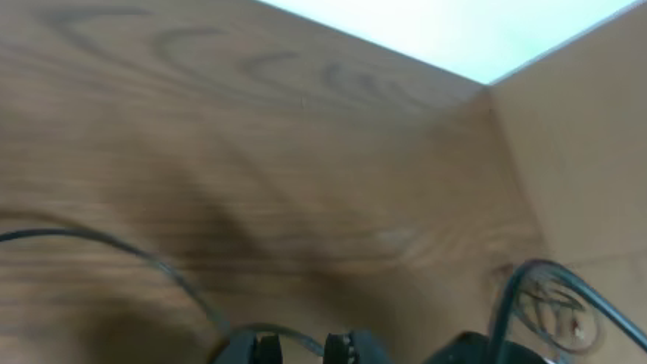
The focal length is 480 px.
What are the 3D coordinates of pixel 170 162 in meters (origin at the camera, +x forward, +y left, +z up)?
(0.410, 0.133, 0.017)

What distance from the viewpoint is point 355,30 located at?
2.348 feet

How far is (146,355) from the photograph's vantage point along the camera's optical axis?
33.6cm

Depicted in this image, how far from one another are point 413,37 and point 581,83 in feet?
1.243

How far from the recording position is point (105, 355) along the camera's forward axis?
316 millimetres

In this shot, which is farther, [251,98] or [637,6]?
[637,6]

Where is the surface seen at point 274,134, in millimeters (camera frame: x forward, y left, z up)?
(517, 53, 51)

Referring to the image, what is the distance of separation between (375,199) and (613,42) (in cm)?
61.7

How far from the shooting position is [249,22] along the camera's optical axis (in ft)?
1.826

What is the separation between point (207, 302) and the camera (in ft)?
1.265

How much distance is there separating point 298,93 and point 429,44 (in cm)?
35.0

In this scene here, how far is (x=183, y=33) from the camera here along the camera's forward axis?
1.564ft

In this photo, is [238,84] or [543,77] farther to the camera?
[543,77]

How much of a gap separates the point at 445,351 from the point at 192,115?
331 mm

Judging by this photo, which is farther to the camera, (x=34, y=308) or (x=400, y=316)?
(x=400, y=316)

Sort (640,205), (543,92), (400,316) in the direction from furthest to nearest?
(543,92) > (640,205) > (400,316)

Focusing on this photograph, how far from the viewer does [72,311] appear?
1.022 feet

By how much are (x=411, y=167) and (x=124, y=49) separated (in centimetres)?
42.6

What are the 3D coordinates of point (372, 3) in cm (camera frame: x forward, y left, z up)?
(66.7, -6.7, 24.7)

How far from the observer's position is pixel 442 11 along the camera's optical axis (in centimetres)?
73.6

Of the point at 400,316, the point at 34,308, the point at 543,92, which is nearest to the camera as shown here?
the point at 34,308

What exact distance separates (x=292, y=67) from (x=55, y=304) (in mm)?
381

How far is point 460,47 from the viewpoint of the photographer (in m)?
0.861
